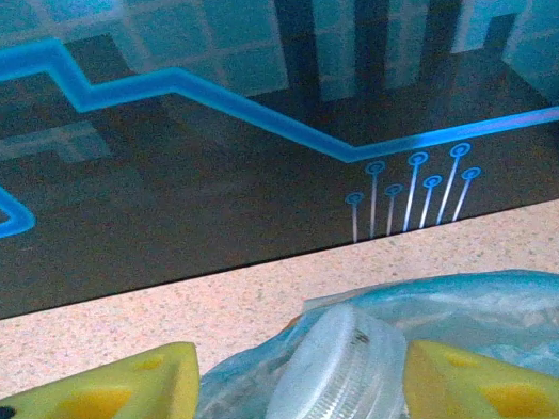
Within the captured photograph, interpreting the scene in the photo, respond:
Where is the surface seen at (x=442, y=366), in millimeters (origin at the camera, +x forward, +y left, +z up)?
(75, -30, -29)

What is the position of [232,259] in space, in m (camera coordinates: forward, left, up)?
(0.444, 0.050, -0.053)

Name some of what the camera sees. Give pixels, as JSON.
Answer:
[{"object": "clear ribbed cap", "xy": [335, 380]}]

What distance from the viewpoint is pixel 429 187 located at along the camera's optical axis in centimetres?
38.8

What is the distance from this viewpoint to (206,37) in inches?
9.11

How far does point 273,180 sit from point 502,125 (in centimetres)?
19.1

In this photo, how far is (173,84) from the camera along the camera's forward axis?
0.834 ft

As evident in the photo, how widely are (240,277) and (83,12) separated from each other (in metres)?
0.30

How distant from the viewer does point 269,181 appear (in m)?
0.34

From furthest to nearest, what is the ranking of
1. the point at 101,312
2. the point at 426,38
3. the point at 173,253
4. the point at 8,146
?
the point at 101,312 → the point at 173,253 → the point at 8,146 → the point at 426,38

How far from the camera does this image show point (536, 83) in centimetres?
29.4

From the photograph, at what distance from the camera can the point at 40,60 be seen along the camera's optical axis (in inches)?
9.01

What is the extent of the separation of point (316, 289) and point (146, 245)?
174 mm

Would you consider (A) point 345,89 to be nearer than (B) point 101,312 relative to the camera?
Yes

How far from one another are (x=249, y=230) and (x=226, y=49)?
19.8 cm

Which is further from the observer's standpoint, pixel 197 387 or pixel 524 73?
pixel 524 73

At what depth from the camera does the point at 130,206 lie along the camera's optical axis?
13.55 inches

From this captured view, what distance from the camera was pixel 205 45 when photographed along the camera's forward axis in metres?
0.23
